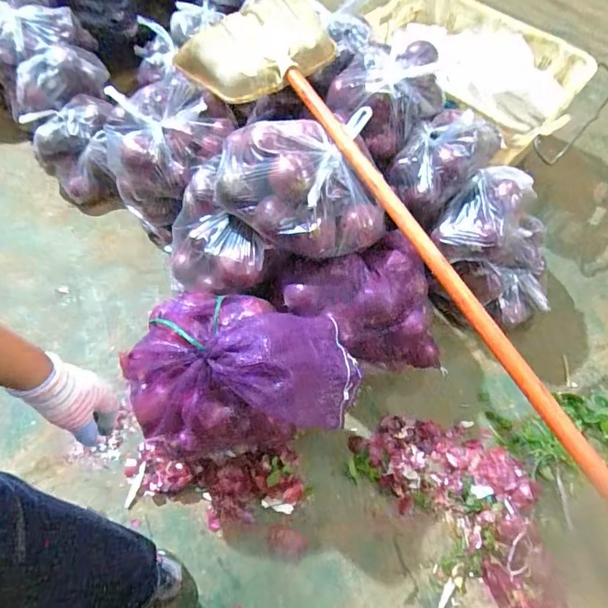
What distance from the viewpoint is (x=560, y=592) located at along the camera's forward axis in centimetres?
107.8

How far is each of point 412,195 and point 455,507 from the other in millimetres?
763

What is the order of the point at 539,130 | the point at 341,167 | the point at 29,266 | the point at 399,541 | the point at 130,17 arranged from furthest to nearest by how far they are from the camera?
the point at 130,17 > the point at 29,266 > the point at 539,130 > the point at 399,541 > the point at 341,167

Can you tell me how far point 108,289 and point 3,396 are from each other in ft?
1.352

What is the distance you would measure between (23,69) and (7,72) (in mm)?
53

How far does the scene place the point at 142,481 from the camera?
44.96 inches

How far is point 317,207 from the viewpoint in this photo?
3.179 feet

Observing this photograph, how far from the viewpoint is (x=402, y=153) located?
1.130 m

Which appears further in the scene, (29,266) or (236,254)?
(29,266)

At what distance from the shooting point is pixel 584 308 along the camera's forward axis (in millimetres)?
1361

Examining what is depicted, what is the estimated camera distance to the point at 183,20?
1.633 m

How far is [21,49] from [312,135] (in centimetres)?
103.4

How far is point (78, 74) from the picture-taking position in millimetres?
1353

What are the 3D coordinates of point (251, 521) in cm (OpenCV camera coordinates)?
(-12.5, 51.9, 111.5)

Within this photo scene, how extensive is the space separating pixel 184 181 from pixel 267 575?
93.7 cm

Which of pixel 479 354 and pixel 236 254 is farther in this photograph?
pixel 479 354

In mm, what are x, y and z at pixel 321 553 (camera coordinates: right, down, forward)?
(40, 581, 1090)

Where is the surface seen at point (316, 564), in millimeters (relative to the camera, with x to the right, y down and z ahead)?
(29, 599, 1078)

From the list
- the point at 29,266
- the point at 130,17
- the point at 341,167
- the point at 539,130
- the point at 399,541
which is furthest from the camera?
the point at 130,17

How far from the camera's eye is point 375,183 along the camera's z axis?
933 mm

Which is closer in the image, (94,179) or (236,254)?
(236,254)

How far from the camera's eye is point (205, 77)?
1.210 m

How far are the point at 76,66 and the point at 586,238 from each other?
5.600 ft
